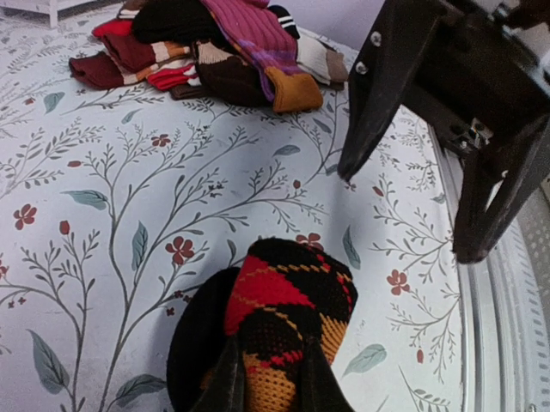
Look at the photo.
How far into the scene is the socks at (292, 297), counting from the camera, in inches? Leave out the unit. 3.7
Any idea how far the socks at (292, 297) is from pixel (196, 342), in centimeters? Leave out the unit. 3.9
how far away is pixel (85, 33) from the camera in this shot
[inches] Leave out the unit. 11.2
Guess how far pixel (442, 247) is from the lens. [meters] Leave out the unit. 0.202
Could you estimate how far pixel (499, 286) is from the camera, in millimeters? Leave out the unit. 192
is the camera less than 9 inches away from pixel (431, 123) Yep
